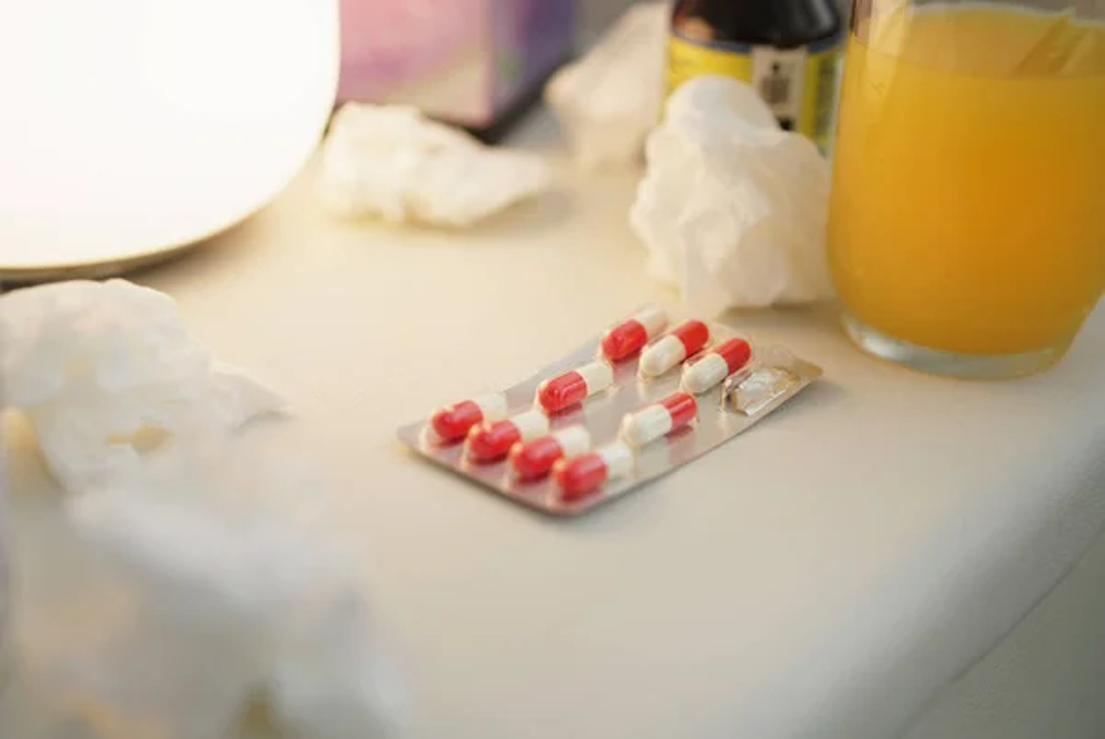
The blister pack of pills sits forty-eight centimetres from the camera.
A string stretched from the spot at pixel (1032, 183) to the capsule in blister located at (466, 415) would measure fourteen centimetres.
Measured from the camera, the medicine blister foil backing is forty-eight centimetres away.
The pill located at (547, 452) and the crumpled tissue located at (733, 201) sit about ten centimetres from each other.
